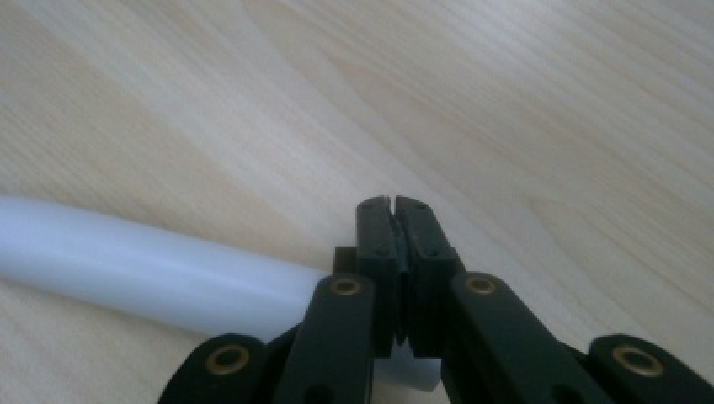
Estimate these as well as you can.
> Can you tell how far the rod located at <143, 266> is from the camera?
approx. 10.4 cm
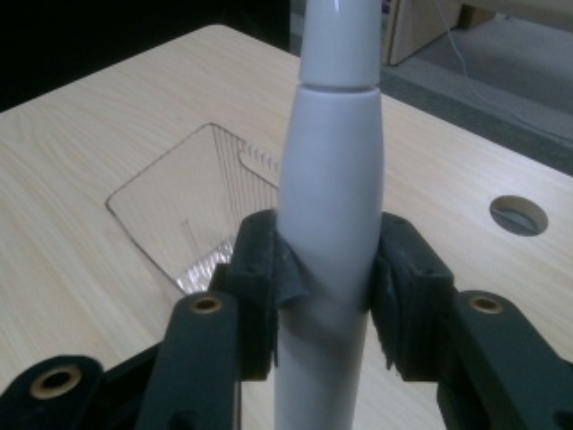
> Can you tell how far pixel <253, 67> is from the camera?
approx. 54.6 cm
